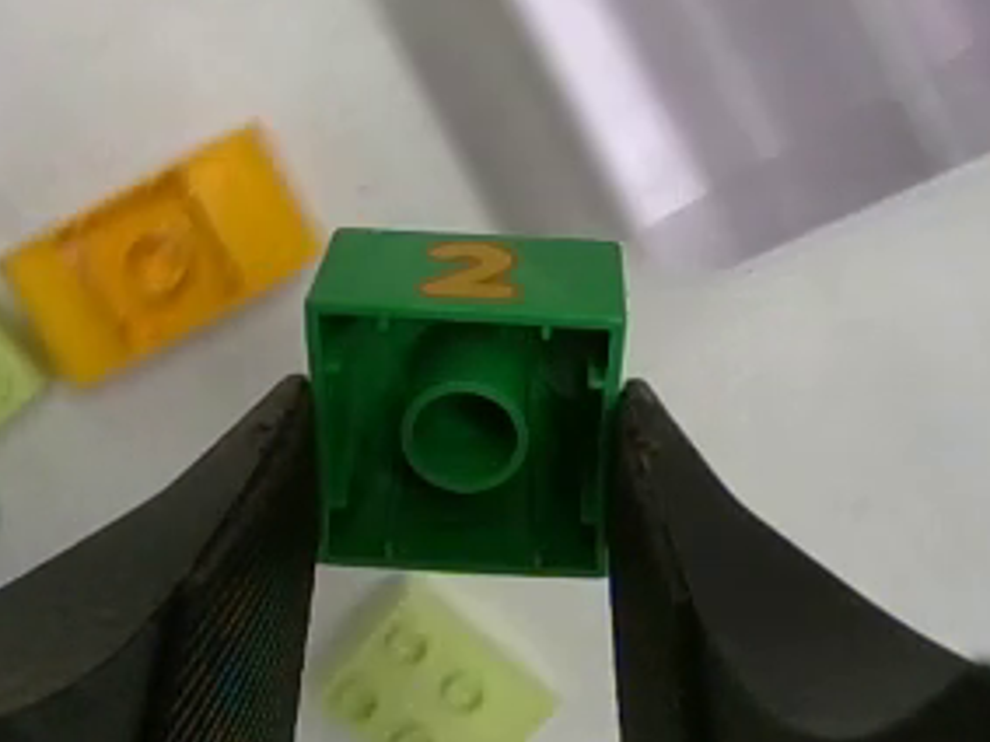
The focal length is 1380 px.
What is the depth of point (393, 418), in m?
0.147
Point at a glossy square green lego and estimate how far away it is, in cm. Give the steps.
Location: (467, 355)
Edge pixels: (455, 567), (470, 235)
Apparent size = √((470 - 455)² + (567 - 235)²) = 332 px
Real size ≈ 3.7 cm
Distance from the camera = focal length · real size / apparent size = 1380 · 3.7 / 332 = 15.4 cm
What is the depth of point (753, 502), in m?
0.318
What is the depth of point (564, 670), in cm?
31.7
